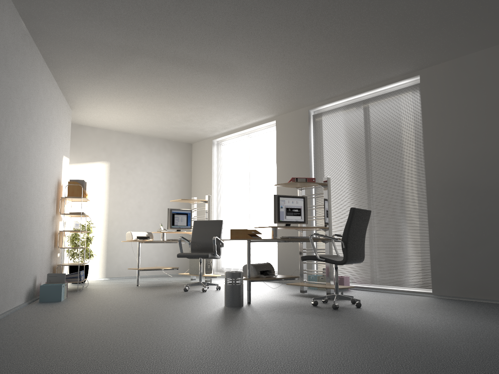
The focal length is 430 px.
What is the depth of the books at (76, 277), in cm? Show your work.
Edge pixels: (65, 277), (84, 276)
Real size ~ 28.6 cm
Size in the image = sqrt((84 - 65)**2 + (277 - 276)**2) = 19 px
Depth = focal length * real size / size in the image = 430 * 28.6 / 19 = 647.3 cm
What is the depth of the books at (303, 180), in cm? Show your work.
Edge pixels: (289, 180), (315, 180)
Real size ~ 35.1 cm
Size in the image = 315 - 289 = 26 px
Depth = focal length * real size / size in the image = 430 * 35.1 / 26 = 580.5 cm
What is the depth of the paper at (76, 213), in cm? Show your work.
Edge pixels: (69, 213), (84, 213)
Real size ~ 24.7 cm
Size in the image = 84 - 69 = 15 px
Depth = focal length * real size / size in the image = 430 * 24.7 / 15 = 708.1 cm
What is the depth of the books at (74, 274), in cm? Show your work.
Edge pixels: (66, 278), (84, 274)
Real size ~ 28.7 cm
Size in the image = sqrt((84 - 66)**2 + (278 - 274)**2) = 18 px
Depth = focal length * real size / size in the image = 430 * 28.7 / 18 = 685.6 cm
